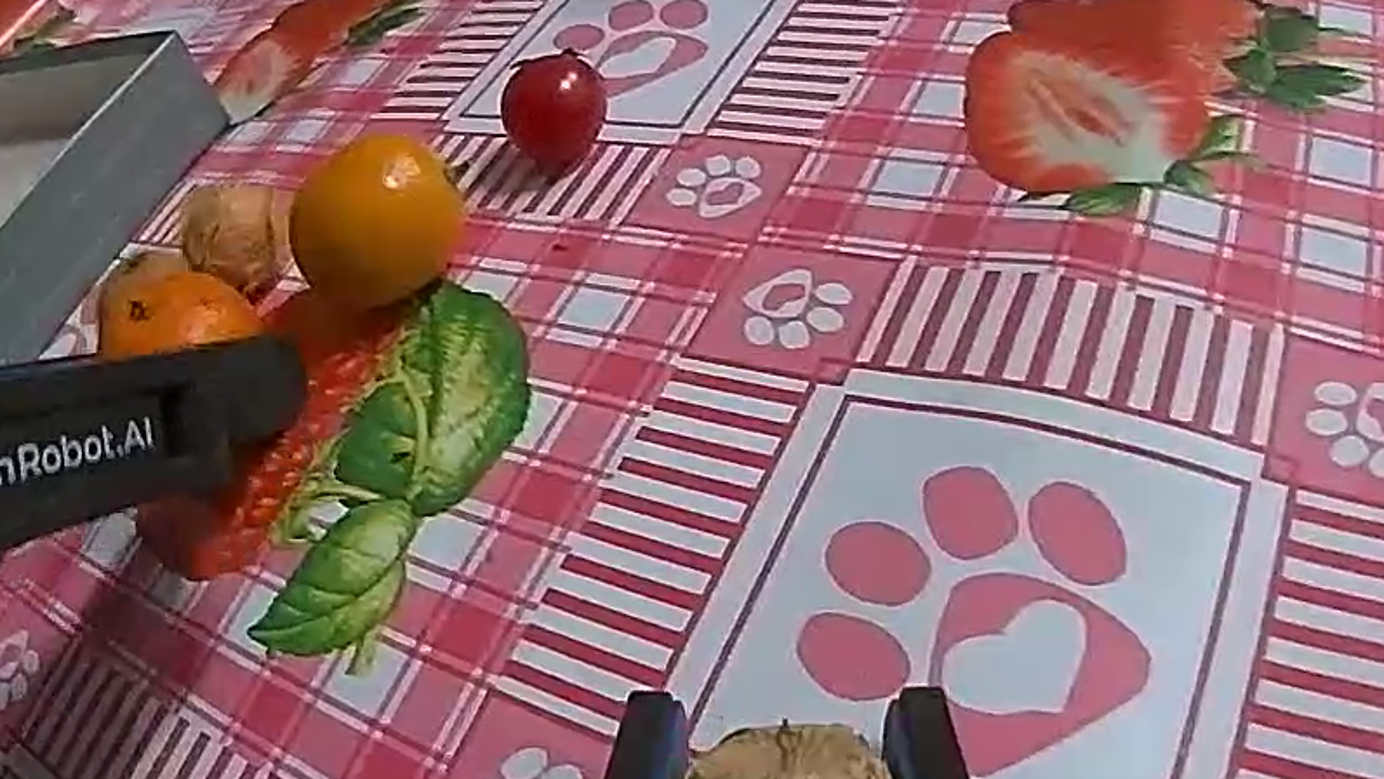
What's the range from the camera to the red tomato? Roughly 213 mm
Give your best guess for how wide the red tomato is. Roughly 23 mm
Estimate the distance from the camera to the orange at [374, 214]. Roughly 191 mm
